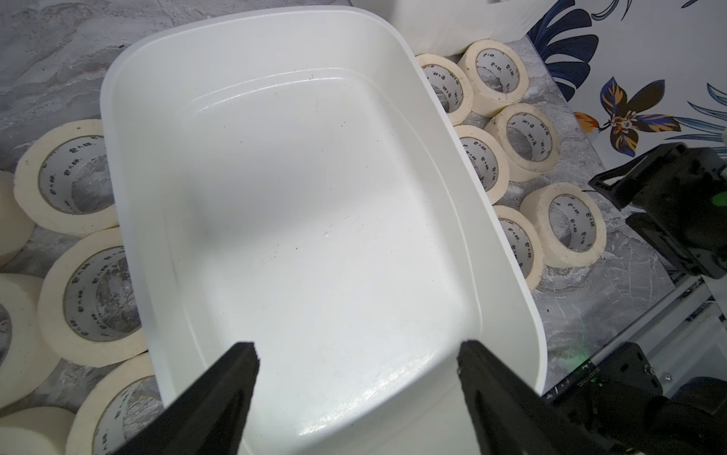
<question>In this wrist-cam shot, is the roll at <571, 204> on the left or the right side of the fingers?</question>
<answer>right</answer>
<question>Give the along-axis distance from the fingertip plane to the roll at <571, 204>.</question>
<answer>around 28.5 cm</answer>
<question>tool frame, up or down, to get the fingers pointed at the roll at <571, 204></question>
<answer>down</answer>
